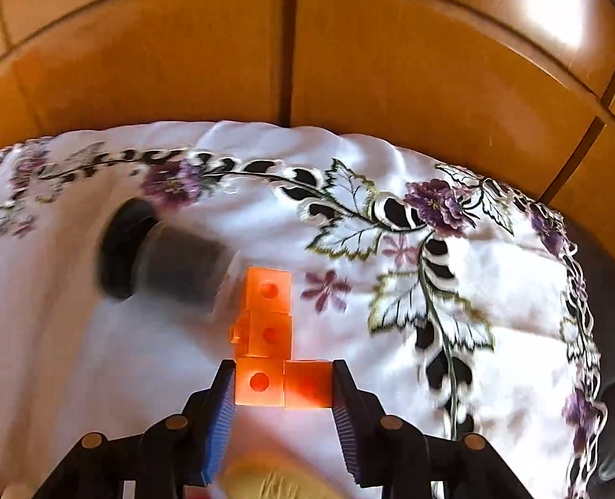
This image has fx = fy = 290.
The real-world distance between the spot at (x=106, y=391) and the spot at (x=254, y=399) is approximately 9.1 centimeters.
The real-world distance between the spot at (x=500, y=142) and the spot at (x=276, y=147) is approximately 27.0 centimeters.
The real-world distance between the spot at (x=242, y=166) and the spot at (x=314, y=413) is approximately 18.4 centimeters.
